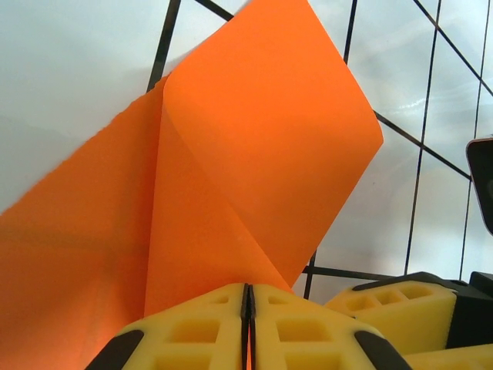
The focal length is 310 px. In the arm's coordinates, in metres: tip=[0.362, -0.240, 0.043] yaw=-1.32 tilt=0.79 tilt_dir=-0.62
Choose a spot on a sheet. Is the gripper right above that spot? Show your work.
Sheet: pixel (254, 139)
Where the gripper would land: (215, 282)
Gap right in the picture ≈ 0.027 m
Gap up in the picture ≈ 0.055 m
Picture right, in the arm's axes = (cos(yaw), sin(yaw)) = (cos(-1.32), sin(-1.32)) = (0.248, -0.969)
Picture up, in the arm's axes = (-sin(yaw), cos(yaw)) = (0.969, 0.248)
Move = gap right * picture right + gap up * picture up = 0.027 * (0.248, -0.969) + 0.055 * (0.969, 0.248) = (0.060, -0.013) m
New position = tip + move = (0.362, -0.240) + (0.060, -0.013) = (0.422, -0.253) m
Distance to move = sqrt(0.060^2 + (-0.013)^2) = 0.061 m
Lined up (within 0.02 m)? 0.061 >= 0.02, so no
